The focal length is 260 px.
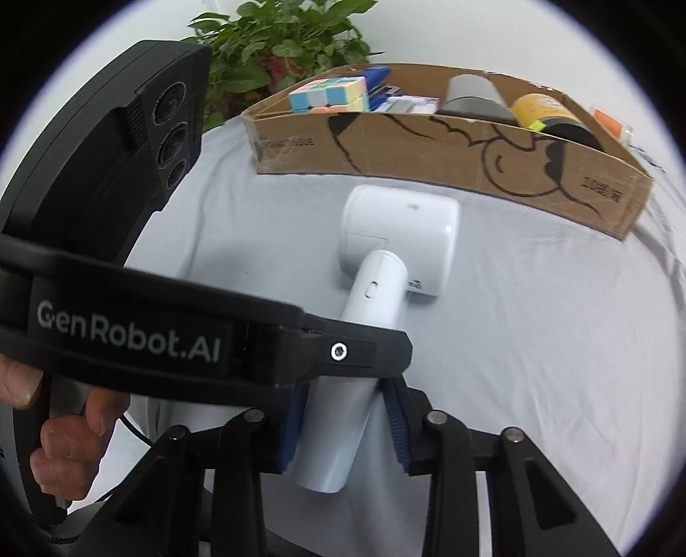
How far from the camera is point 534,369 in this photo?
107 mm

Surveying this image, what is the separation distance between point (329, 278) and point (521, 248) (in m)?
0.136

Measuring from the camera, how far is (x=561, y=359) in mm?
105

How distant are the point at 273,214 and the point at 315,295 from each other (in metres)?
0.106

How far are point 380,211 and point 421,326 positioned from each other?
0.209 feet

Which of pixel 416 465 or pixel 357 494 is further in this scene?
pixel 357 494

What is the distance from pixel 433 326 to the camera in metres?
0.135

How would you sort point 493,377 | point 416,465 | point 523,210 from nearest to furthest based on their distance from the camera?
point 416,465, point 493,377, point 523,210

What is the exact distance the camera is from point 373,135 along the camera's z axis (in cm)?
19.1

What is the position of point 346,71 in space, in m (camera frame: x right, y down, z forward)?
(0.005, -0.435, 0.376)

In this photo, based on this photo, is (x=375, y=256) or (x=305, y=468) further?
(x=375, y=256)

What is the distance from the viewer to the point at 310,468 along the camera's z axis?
9.0 centimetres

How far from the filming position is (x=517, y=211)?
0.173 metres

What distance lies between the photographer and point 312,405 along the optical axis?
0.322 ft

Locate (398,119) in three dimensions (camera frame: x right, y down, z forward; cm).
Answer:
(4.3, -13.6, 16.9)

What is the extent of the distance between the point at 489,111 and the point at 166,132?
0.200 m

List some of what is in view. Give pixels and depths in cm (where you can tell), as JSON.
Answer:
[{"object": "yellow-and-black jar", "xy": [553, 116]}, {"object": "pastel puzzle cube", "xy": [332, 94], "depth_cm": 17.5}, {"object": "grey cylinder", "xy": [472, 97], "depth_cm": 13.4}, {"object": "potted plant", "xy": [279, 47]}, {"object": "cardboard box", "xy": [429, 146], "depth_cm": 17.8}]

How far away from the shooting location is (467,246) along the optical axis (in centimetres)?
16.2
